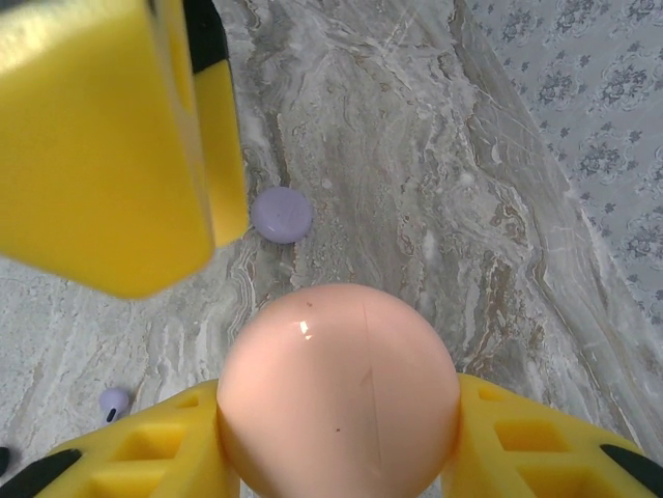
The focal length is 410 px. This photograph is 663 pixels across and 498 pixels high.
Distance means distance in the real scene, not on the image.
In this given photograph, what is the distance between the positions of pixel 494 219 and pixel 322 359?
1.341ft

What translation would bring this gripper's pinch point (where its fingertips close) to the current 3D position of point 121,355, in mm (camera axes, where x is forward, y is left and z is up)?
(168, 139, -34)

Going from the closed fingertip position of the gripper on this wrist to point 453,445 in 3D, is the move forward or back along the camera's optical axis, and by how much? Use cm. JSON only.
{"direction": "back", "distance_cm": 2.6}

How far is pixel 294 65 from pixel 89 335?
32.4 centimetres

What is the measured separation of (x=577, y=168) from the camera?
526 millimetres

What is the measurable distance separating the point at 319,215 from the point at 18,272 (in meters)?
0.222

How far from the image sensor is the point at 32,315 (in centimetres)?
25.3

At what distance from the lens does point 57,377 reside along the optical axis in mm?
244

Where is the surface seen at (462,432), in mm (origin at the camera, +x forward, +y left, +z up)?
(68, -22, -31)

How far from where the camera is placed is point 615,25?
465 millimetres

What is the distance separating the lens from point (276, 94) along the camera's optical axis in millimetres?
402

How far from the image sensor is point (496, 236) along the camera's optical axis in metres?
0.429

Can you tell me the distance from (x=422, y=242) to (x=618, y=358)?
0.806ft

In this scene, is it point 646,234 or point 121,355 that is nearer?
point 121,355

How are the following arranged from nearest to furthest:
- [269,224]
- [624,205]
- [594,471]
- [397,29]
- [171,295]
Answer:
1. [594,471]
2. [171,295]
3. [269,224]
4. [624,205]
5. [397,29]

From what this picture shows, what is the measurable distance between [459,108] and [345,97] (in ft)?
0.518

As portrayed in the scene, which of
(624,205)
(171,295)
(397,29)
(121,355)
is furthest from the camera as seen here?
(397,29)

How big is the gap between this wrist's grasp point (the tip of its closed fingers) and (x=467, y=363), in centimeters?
28.9

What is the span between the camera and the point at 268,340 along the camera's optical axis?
0.077 metres

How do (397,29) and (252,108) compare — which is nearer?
(252,108)

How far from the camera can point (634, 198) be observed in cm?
47.3

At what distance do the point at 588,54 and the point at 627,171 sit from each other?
0.153m

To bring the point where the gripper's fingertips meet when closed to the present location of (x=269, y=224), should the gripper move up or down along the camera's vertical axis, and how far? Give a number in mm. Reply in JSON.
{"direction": "up", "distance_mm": 54}

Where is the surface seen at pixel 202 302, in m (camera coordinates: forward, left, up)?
(0.294, 0.095, -0.039)

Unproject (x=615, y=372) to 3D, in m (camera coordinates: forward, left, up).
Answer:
(0.407, -0.287, -0.127)

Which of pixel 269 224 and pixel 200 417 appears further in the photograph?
pixel 269 224

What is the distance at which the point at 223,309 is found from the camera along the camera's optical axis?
297 mm
